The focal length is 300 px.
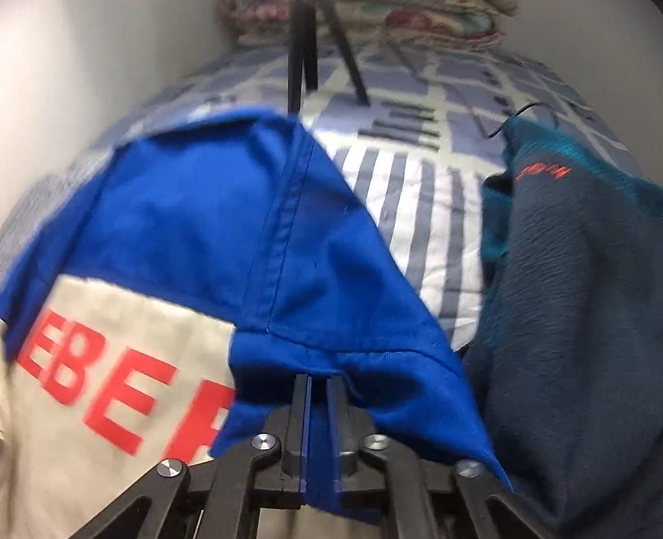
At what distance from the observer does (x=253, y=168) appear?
180 millimetres

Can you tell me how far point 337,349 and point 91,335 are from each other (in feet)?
0.517

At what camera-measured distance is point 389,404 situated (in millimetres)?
93

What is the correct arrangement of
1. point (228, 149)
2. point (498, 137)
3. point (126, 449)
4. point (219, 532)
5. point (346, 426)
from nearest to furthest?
1. point (219, 532)
2. point (346, 426)
3. point (126, 449)
4. point (228, 149)
5. point (498, 137)

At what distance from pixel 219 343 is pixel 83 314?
0.118 m

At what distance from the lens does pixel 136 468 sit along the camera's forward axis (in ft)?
0.327

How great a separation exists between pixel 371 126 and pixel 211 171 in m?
0.172

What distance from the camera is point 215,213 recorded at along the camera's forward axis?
16.6 centimetres

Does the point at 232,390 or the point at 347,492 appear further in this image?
the point at 232,390

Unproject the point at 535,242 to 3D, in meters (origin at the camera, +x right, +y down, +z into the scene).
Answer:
(0.077, -0.012, 0.095)

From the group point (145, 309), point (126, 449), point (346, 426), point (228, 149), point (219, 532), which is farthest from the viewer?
point (228, 149)

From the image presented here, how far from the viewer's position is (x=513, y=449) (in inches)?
2.77

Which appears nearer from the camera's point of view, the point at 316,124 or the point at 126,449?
the point at 126,449

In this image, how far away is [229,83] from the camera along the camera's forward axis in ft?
1.439

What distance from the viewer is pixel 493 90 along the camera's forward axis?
376 mm

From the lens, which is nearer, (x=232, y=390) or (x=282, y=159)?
(x=232, y=390)

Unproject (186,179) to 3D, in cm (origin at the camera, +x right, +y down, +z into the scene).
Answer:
(-10.0, -6.6, 19.0)

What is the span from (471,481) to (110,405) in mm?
168

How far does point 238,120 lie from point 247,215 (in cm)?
9.2

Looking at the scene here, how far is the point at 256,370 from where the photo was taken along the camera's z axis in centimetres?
11.0

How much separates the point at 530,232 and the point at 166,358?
0.175 m

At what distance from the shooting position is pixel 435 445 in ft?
0.248

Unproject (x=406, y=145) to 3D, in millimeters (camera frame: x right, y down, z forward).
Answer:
(69, -115, 257)
